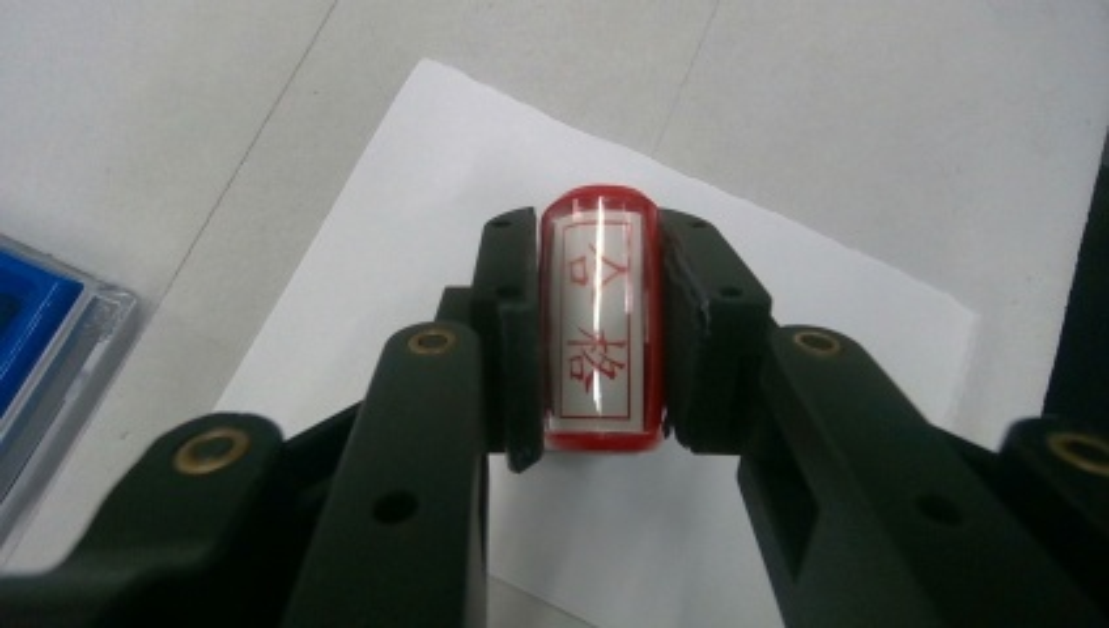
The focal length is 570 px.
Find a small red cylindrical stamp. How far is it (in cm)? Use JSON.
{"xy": [597, 228], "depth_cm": 10.3}
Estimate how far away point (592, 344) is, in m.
0.100
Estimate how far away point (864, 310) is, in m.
0.135
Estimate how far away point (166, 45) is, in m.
0.141
